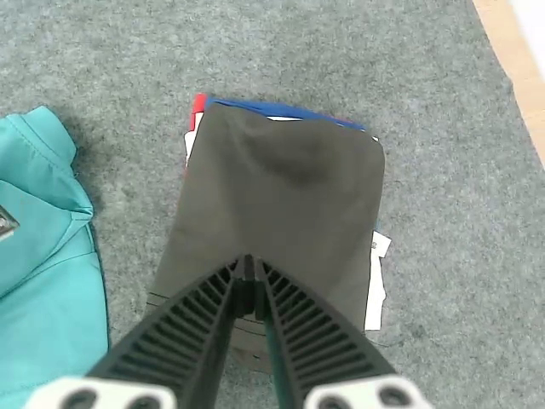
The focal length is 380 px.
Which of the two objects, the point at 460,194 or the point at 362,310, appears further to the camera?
the point at 460,194

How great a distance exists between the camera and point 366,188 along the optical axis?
271mm

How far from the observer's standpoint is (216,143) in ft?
0.918

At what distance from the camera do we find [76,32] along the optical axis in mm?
331

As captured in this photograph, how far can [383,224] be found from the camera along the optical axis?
0.359 metres

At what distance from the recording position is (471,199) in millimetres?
381

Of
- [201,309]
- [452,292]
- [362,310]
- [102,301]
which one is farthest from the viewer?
[452,292]

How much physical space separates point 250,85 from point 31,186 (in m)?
0.199

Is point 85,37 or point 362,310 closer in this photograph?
point 362,310

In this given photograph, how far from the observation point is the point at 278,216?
270 mm

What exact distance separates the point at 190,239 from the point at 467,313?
0.262m

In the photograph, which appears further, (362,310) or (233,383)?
(233,383)

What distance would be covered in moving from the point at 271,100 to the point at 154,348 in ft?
0.982

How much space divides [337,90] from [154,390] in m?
0.342

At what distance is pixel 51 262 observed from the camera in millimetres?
296

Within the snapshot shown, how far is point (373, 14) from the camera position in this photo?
15.57 inches

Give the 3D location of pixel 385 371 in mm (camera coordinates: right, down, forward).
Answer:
(22, 36, 82)

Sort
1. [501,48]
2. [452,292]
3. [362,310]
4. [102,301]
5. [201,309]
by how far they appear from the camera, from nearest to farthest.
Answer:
[201,309], [362,310], [102,301], [452,292], [501,48]

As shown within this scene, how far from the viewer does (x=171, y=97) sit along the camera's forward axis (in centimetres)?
33.8

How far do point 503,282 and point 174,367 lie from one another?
37.4cm

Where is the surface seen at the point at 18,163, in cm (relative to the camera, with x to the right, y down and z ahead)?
(-19.9, -3.2, 29.2)

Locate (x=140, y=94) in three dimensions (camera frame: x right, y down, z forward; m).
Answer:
(-0.121, -0.096, 0.332)

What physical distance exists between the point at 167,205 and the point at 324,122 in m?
0.146
